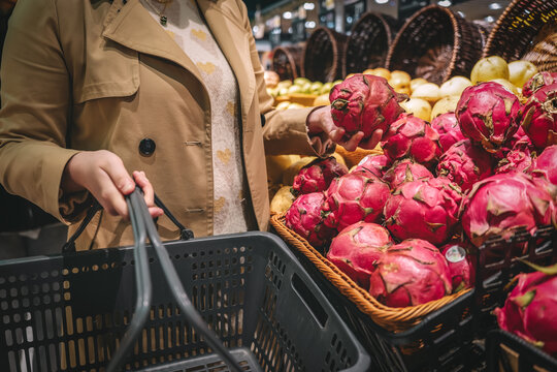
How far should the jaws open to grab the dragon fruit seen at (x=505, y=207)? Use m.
About 0.106 metres, judging by the image.
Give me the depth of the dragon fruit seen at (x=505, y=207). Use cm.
It's about 60.4 centimetres away.
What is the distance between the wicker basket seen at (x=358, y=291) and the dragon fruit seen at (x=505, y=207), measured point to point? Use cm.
Looks like 22.1 centimetres.
